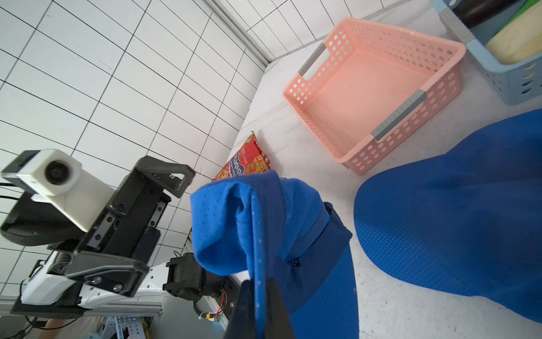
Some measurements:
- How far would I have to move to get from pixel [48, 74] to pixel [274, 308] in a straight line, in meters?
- Approx. 0.758 m.
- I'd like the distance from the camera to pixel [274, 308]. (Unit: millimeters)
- Approx. 72 mm.
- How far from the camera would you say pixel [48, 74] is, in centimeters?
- Approx. 48.7 cm.
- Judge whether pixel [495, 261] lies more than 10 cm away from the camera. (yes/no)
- Yes.
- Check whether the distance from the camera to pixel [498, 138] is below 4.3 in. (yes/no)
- No.
